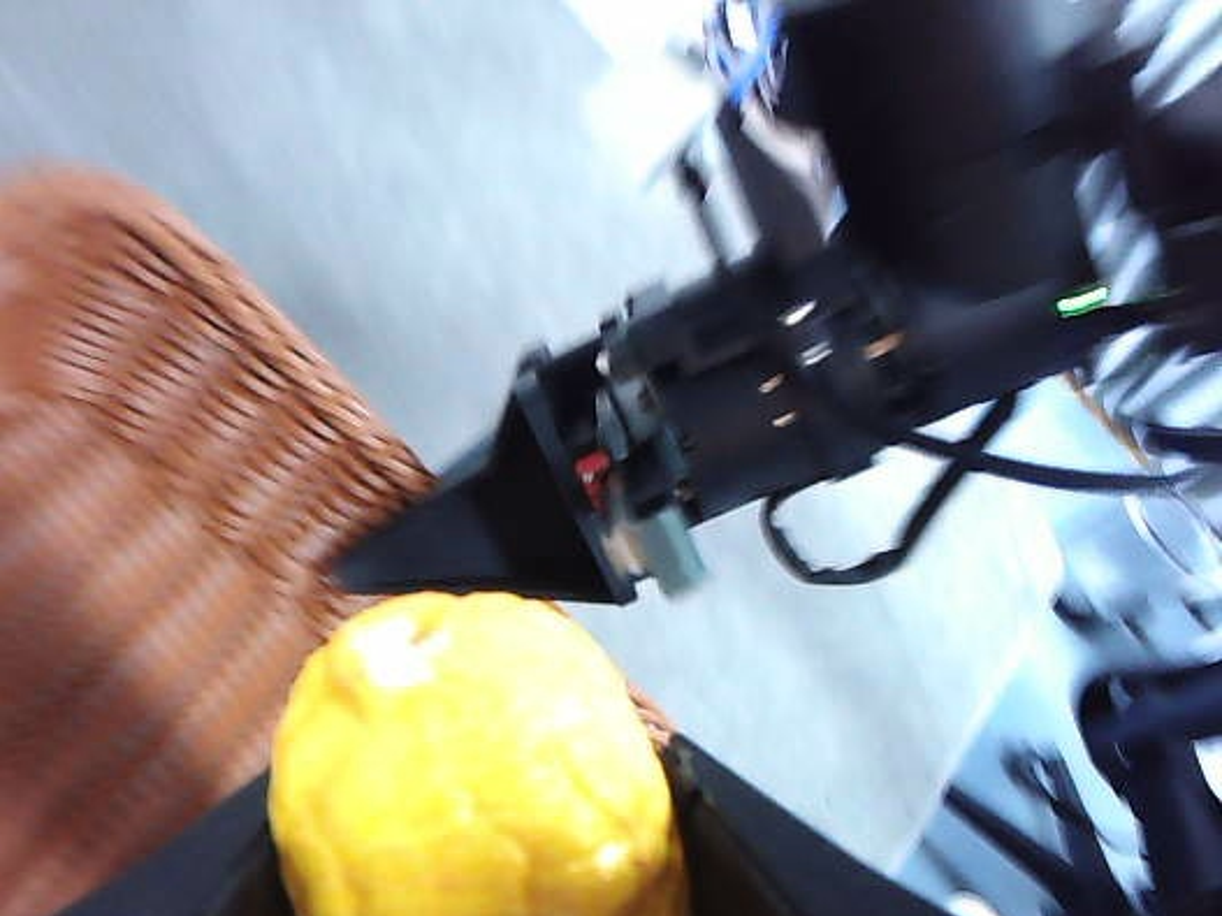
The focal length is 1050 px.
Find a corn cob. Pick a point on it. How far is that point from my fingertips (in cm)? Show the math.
Where the fingertips would meet: at (497, 770), depth ≈ 13.3 cm
Corn cob: at (481, 861), depth ≈ 12.3 cm
Ahead = object depth - fingertip depth = 12.3 - 13.3 = -1.0 cm
Right of the fingertips ≈ -0.2 cm
Down from the fingertips ≈ 0.9 cm
Distance = √(ahead² + right² + down²) = √((-1.0)² + (-0.2)² + 0.9²) = 1.4 cm
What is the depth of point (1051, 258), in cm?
26.7
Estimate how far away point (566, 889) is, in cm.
12.4
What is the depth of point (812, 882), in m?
0.118
